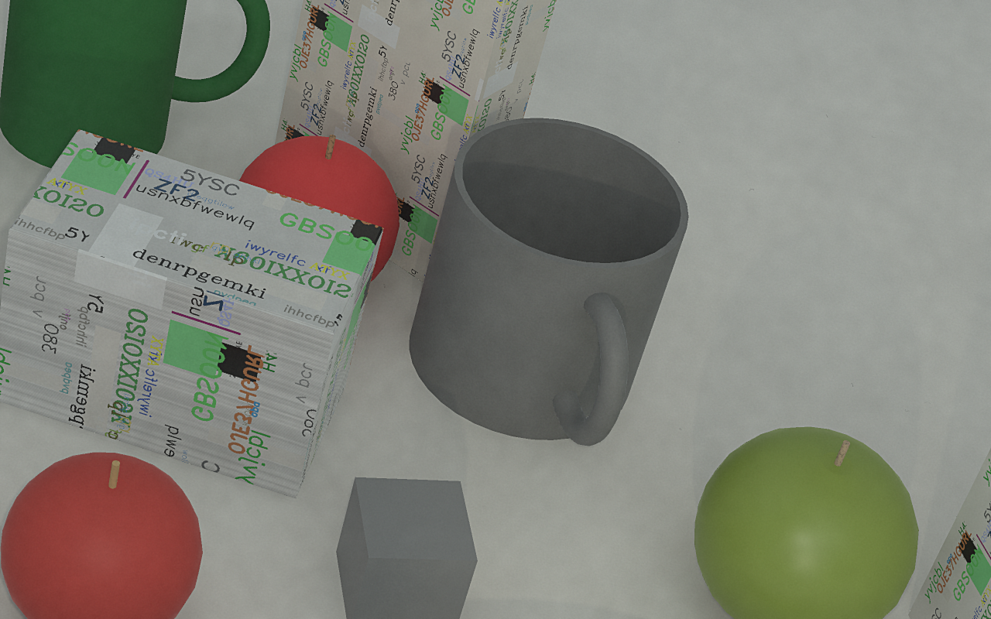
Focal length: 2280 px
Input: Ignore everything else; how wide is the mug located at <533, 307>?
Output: I'd say 8.9 cm.
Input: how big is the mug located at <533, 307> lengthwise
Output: I make the mug located at <533, 307> about 12.5 cm.
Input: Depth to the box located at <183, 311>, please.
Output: Close to 78.5 cm.
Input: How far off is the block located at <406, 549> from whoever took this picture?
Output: Maybe 76.7 cm.
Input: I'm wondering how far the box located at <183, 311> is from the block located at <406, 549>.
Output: approx 11.3 cm
